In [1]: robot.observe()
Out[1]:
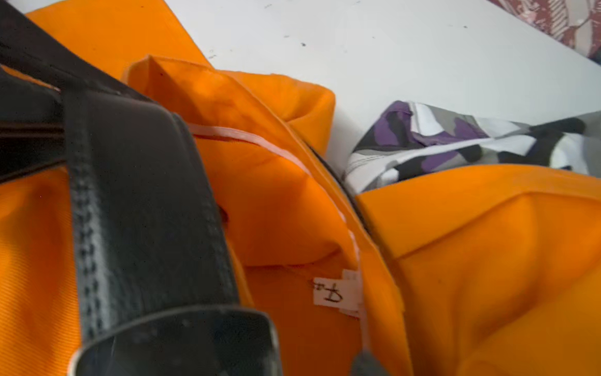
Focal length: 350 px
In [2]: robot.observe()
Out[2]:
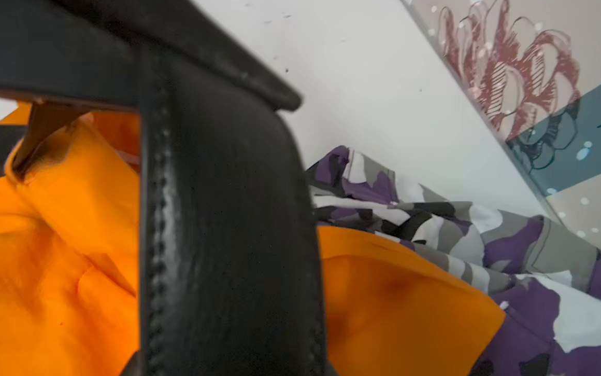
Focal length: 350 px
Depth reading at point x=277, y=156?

0.074 m.

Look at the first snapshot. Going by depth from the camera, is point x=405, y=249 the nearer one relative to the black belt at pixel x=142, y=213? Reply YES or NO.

NO.

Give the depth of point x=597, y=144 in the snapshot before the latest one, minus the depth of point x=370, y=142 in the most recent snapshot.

-0.200 m.

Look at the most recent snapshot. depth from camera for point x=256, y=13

0.511 m.

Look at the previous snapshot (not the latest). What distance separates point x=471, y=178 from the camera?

0.238 m.

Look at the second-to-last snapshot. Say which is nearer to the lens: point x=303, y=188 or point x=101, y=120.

Point x=101, y=120.

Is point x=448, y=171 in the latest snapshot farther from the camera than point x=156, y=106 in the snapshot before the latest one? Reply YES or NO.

YES.

